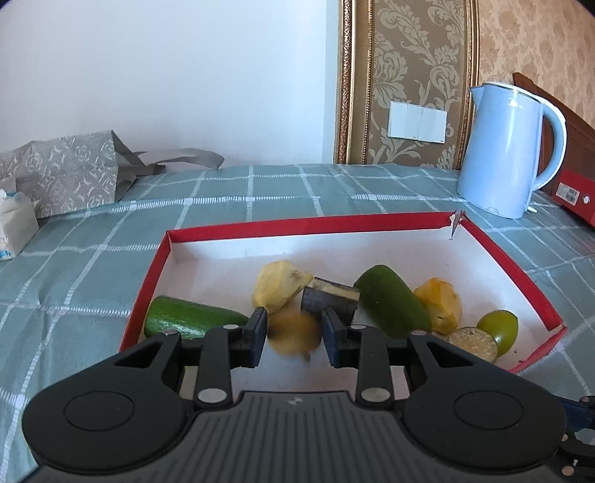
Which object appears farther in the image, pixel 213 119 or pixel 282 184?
pixel 213 119

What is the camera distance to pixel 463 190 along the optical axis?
1.424 ft

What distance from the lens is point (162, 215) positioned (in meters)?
0.343

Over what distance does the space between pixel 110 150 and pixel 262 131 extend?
0.391 metres

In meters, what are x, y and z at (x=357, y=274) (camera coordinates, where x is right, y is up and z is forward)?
(0.056, -0.024, 0.243)

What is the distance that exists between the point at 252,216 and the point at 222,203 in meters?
0.060

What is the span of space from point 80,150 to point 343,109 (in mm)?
518

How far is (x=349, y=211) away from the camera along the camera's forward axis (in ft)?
1.173

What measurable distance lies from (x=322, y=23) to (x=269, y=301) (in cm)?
68.1

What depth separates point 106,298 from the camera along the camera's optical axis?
8.16 inches

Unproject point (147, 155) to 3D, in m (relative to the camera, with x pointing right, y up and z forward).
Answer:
(-0.280, 0.175, 0.459)

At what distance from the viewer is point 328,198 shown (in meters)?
0.394

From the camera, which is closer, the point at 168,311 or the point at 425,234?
the point at 168,311

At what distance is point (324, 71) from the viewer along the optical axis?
1.912 ft

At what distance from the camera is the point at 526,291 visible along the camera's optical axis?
183mm

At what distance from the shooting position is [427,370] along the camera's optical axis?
0.218 feet

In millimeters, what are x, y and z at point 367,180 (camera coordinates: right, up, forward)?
(131, 121, 480)

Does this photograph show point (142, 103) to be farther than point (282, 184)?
Yes

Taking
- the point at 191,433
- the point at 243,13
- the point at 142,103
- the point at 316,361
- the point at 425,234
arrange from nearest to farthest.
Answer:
the point at 191,433 → the point at 316,361 → the point at 425,234 → the point at 243,13 → the point at 142,103

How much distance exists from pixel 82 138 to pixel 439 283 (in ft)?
1.617

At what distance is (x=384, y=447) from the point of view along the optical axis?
0.043 metres

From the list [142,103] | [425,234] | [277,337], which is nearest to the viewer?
[277,337]

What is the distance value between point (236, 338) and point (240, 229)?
16.4 cm
